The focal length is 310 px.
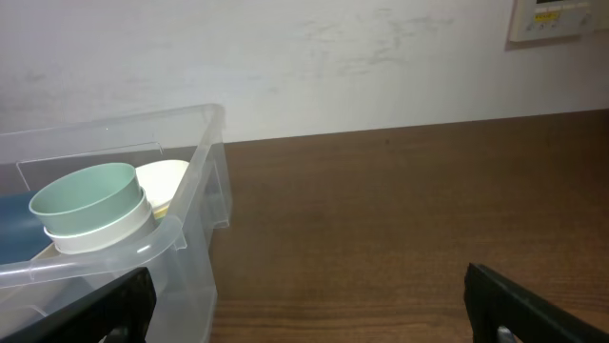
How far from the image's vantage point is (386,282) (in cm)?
29.5

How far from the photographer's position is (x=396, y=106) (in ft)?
1.916

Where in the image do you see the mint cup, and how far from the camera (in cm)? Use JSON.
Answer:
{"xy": [85, 191], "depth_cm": 27.6}

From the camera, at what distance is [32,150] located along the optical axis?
1.330 ft

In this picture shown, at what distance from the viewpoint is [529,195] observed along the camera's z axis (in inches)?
14.99

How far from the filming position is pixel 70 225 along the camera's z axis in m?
0.226

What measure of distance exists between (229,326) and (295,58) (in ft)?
1.449

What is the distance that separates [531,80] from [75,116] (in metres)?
0.882

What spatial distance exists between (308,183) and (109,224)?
0.278m

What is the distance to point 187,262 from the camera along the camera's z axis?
0.234 meters

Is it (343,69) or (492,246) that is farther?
(343,69)

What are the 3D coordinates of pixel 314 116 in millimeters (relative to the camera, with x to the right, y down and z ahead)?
(25, -104, 603)

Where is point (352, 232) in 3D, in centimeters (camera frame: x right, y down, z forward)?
(5.9, 7.3, 36.0)

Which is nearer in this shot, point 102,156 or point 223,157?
point 223,157

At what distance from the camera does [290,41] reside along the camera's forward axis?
1.769ft

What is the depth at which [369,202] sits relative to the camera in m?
0.405

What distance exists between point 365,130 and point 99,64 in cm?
52.2

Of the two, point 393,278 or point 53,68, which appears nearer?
point 393,278

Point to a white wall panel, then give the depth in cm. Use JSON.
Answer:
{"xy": [562, 19], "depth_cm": 49.0}
